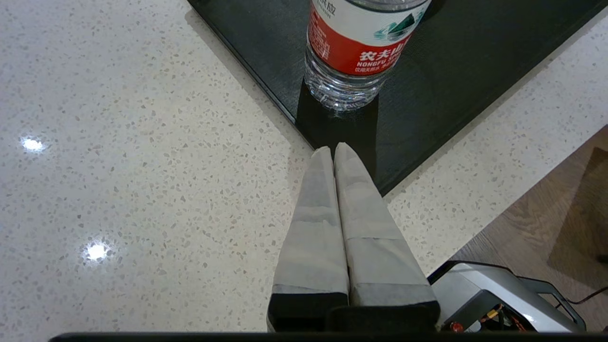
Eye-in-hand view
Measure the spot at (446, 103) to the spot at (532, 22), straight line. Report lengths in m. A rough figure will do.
0.12 m.

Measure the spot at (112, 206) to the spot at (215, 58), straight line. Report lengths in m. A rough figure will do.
0.15 m.

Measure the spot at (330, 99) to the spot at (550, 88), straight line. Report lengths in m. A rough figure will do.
0.20 m.

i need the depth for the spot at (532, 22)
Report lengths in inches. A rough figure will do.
11 in.

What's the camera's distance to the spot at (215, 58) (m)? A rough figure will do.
0.27 m.

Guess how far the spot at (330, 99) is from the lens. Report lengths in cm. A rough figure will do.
23 cm.

